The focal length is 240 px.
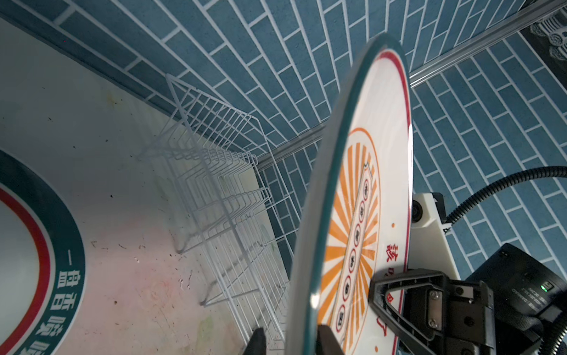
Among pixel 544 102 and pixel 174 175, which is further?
pixel 544 102

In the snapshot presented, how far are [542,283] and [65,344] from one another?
1.356ft

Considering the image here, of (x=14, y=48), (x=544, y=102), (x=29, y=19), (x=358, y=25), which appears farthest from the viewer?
(x=544, y=102)

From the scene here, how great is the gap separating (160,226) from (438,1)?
651 millimetres

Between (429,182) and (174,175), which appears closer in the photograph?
(174,175)

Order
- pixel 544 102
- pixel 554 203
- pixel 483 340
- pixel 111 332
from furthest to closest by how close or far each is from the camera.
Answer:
pixel 544 102 → pixel 554 203 → pixel 111 332 → pixel 483 340

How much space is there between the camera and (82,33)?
33.4cm

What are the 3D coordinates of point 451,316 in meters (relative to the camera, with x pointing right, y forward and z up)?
(0.122, 0.162, -0.094)

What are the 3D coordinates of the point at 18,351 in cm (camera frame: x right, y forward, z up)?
(-19.3, 17.2, -11.8)

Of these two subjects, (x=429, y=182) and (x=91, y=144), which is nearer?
(x=91, y=144)

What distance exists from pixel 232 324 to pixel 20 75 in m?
0.40

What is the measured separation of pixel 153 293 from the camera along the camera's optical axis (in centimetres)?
28.9

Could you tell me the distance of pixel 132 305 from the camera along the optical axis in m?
0.26

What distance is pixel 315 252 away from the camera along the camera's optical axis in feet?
0.24

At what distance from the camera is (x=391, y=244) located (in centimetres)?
19.8

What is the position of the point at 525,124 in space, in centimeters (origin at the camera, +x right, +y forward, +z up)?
(61.8, 59.5, 12.7)

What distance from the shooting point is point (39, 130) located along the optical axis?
258mm

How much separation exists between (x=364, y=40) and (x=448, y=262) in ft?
1.52

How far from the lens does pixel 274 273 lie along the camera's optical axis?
1.996ft

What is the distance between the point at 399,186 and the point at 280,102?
0.46 metres

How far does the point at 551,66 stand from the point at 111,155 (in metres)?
0.97

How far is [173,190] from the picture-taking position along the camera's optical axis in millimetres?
396

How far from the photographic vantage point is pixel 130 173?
336 millimetres
